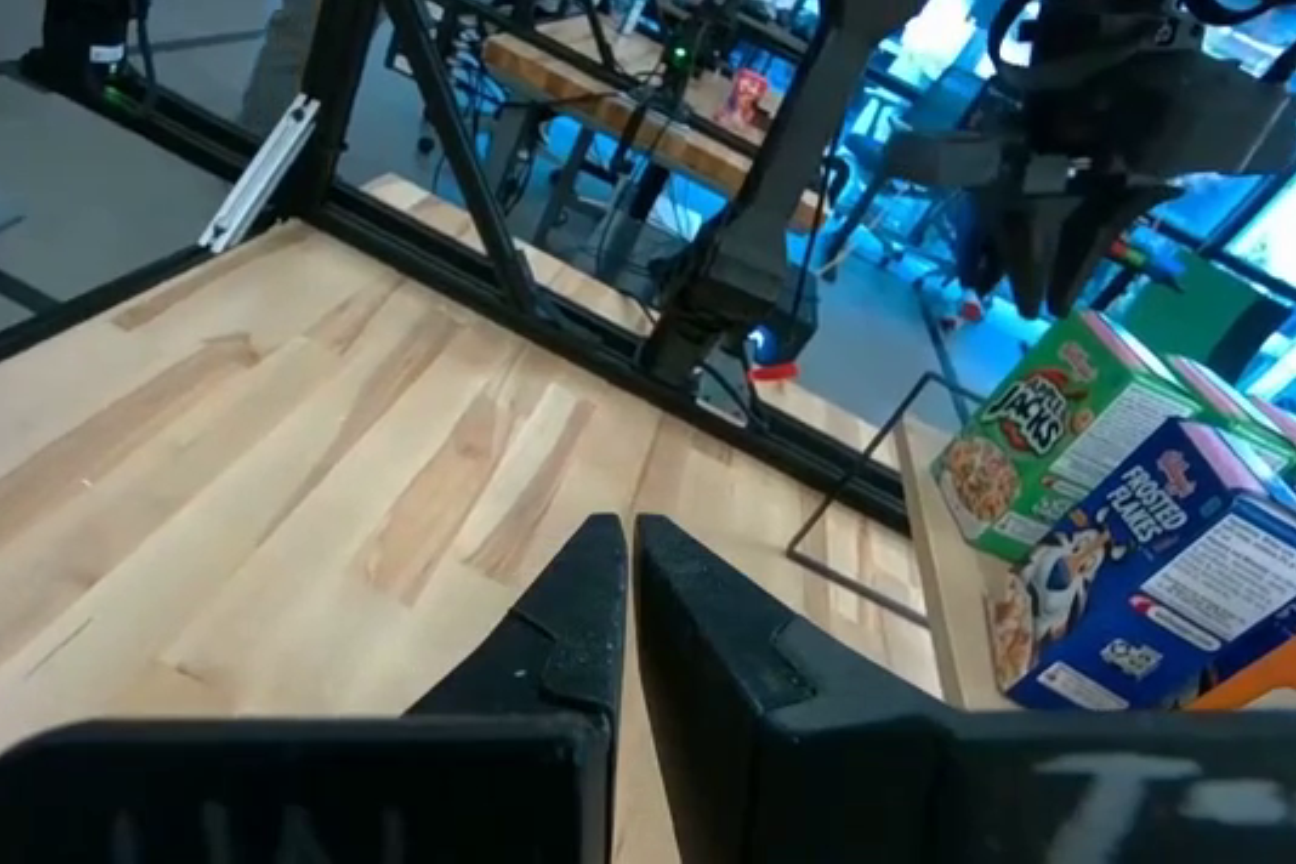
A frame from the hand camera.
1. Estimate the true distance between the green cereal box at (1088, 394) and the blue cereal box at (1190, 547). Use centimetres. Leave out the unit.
12.4
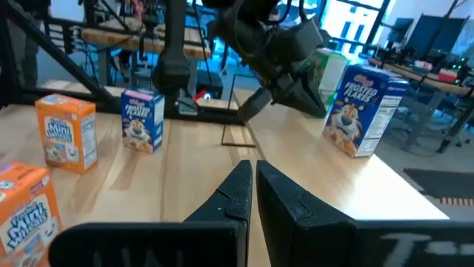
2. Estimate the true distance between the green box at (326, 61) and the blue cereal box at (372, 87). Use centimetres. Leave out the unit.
11.3
